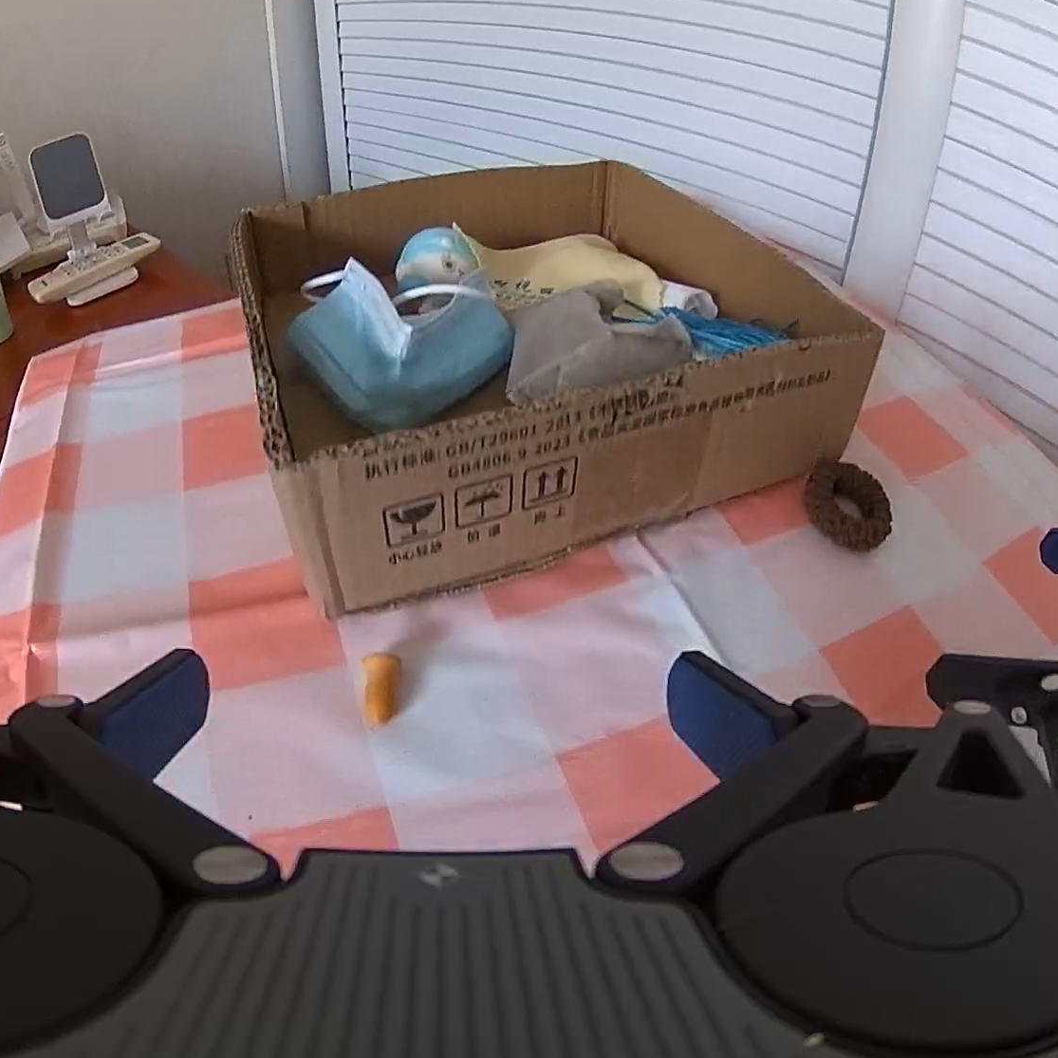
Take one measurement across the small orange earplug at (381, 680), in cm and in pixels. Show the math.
Actual span ≈ 2.4 cm
Edge pixels: (381, 653), (381, 724)
Span in pixels = 724 − 653 = 71 px
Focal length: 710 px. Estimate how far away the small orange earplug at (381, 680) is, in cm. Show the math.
Depth = focal length × actual span ÷ span in pixels = 710 × 2.4 ÷ 71 = 24.0 cm
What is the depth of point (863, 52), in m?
0.37
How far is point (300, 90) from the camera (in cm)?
86.7
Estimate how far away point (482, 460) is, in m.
0.22
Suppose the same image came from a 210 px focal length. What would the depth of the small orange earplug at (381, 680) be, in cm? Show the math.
Depth = focal length × actual span ÷ span in pixels = 210 × 2.4 ÷ 71 = 7.1 cm
